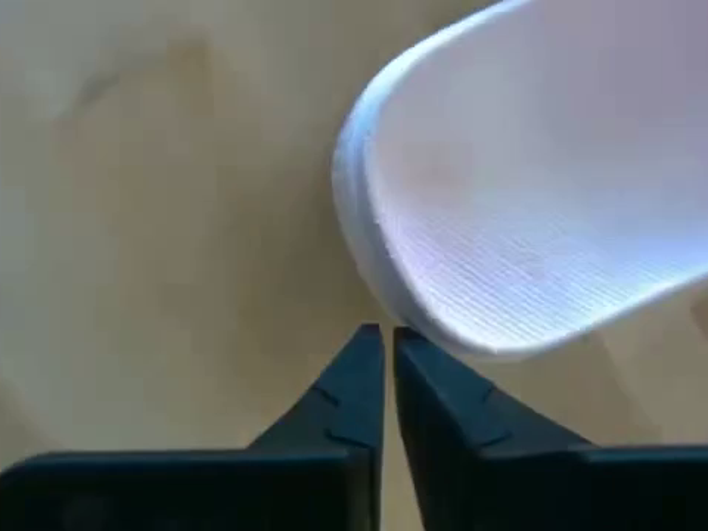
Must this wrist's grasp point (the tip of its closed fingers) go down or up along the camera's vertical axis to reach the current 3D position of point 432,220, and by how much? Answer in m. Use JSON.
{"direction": "up", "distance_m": 0.029}

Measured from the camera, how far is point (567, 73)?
0.390 feet

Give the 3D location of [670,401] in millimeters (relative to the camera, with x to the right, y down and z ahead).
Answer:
(96, 42, 145)

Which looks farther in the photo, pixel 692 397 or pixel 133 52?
pixel 692 397

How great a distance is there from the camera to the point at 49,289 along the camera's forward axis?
0.111 meters

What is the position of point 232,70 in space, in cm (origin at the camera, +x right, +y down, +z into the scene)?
(-2.9, -4.7, 11.6)

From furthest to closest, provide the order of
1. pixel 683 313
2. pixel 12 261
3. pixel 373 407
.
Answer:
pixel 683 313, pixel 12 261, pixel 373 407

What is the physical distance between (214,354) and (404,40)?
93mm

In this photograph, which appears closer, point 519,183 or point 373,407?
point 373,407

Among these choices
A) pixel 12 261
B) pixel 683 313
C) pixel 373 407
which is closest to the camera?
pixel 373 407

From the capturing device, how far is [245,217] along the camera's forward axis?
0.389 feet

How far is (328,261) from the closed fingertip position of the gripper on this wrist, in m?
0.029

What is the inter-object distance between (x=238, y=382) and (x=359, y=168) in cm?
6.1

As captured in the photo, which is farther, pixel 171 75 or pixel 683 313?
pixel 683 313

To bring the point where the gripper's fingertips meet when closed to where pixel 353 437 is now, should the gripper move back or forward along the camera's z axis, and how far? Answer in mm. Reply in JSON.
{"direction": "back", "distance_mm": 50}

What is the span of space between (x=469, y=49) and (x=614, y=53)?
0.131 ft

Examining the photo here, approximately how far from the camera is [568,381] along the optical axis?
0.453 ft

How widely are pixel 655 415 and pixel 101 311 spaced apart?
0.520ft

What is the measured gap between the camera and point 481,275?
113 mm

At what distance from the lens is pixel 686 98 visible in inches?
4.97

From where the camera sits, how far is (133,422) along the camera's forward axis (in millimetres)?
117

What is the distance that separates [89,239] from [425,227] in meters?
0.079

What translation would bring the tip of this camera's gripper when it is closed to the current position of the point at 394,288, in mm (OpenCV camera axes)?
(-1, -13, 2)

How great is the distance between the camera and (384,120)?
10.9 centimetres

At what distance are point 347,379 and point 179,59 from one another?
0.087m

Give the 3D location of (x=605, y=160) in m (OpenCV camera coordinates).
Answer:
(0.064, -0.027, 0.122)

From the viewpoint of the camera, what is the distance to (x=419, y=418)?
85 mm
